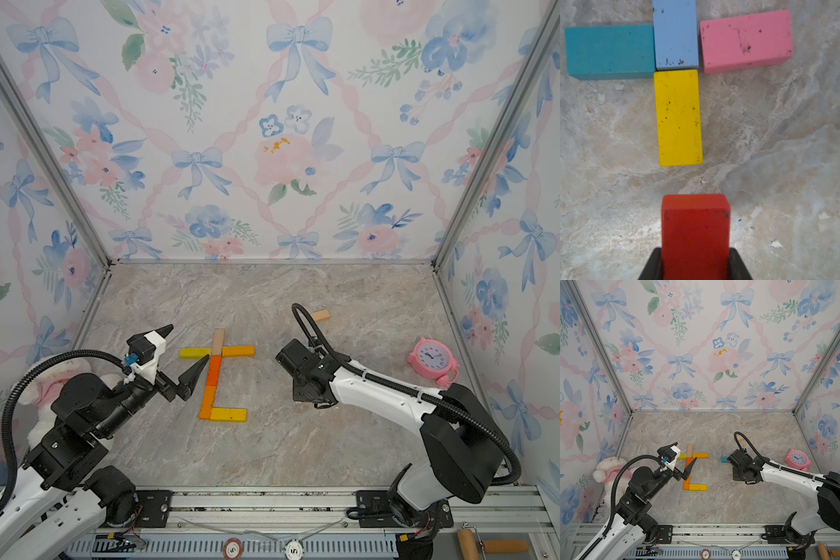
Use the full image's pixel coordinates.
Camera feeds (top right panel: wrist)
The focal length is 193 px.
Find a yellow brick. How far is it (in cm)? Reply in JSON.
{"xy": [679, 117], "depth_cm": 13.2}
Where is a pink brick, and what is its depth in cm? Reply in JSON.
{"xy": [745, 41], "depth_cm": 13.0}
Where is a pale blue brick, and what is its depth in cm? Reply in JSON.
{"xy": [674, 21], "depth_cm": 12.9}
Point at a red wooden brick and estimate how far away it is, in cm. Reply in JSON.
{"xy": [694, 224], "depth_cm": 8.1}
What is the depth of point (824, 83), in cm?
14.7
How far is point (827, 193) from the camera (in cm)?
15.2
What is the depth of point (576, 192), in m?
0.149
